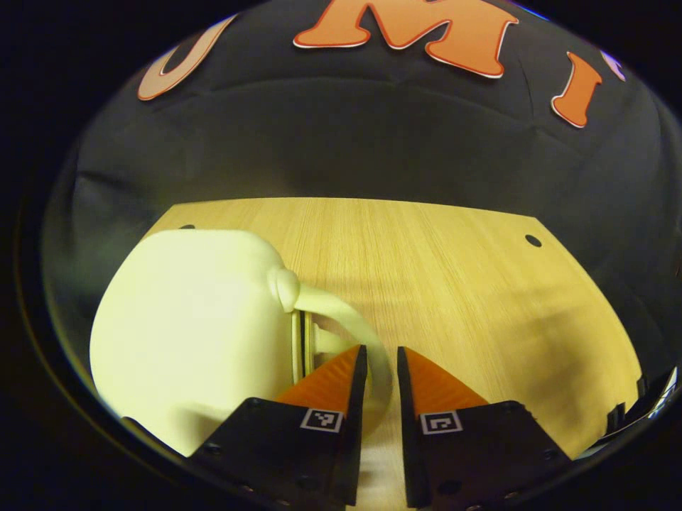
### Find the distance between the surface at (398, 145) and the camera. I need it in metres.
0.345

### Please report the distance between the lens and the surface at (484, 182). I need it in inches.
14.7

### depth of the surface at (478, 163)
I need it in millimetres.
339

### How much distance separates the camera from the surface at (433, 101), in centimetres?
25.6

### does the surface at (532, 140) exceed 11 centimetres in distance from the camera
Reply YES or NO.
YES

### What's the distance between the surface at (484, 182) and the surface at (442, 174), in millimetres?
95

